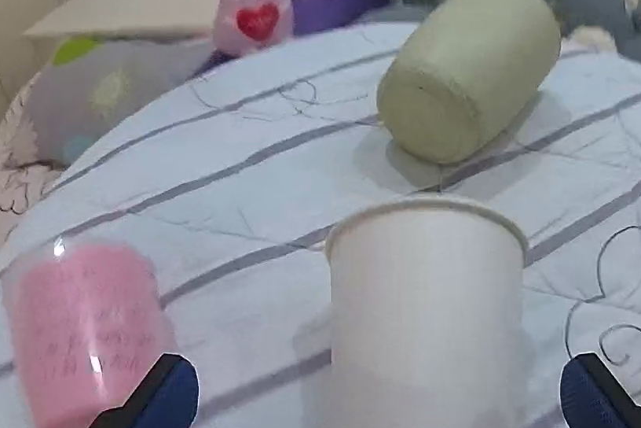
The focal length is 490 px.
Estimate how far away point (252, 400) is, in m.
0.175
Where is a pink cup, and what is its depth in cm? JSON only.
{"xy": [87, 322], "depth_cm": 14.2}
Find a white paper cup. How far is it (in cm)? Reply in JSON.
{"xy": [423, 272], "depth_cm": 13.7}
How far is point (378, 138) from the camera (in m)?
0.275
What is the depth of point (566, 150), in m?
0.263
